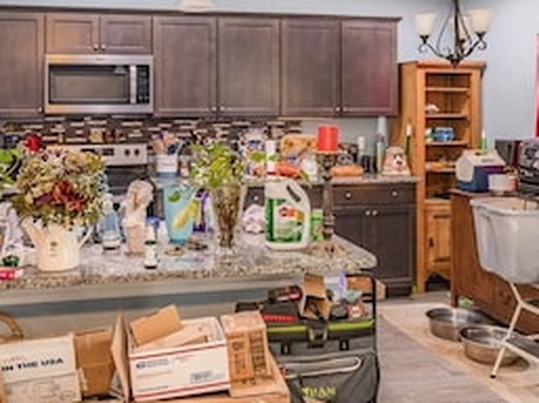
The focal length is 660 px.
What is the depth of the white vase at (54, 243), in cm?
221.1
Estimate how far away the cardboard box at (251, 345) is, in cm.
203.9
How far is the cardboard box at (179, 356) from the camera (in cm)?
193.5
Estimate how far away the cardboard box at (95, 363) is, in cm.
211.9
